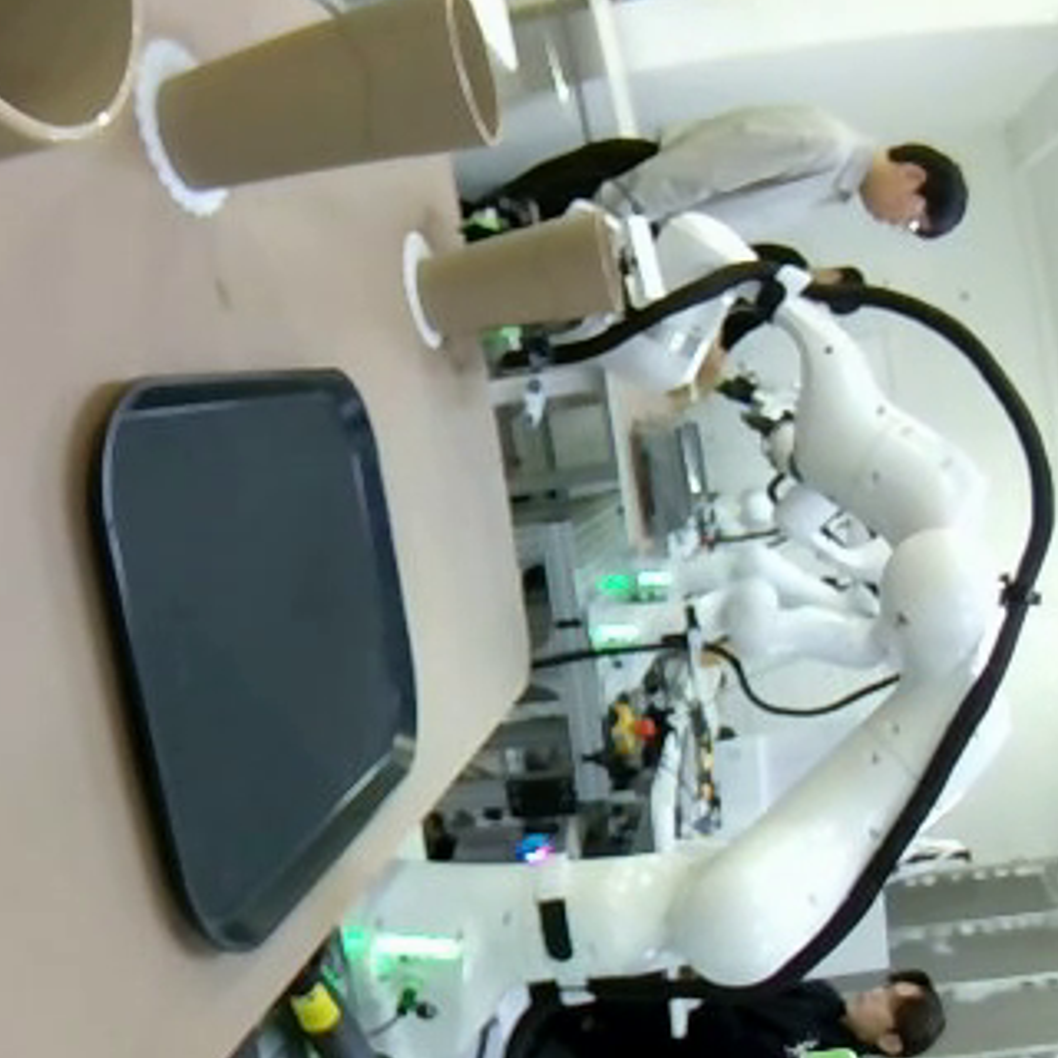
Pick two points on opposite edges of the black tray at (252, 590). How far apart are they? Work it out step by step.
Physical size ~ 26.3 cm
Edge pixels: (217, 379), (305, 890)
Size in the image = sqrt((305 - 217)**2 + (890 - 379)**2) = 519 px
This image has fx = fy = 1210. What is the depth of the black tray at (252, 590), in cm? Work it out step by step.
Depth = focal length * physical size / size in the image = 1210 * 26.3 / 519 = 61.3 cm
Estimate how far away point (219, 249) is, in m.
0.612
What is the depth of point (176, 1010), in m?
0.504
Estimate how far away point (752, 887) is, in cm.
95.9
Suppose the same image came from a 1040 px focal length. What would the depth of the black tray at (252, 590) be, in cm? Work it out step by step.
Depth = focal length * physical size / size in the image = 1040 * 26.3 / 519 = 52.7 cm
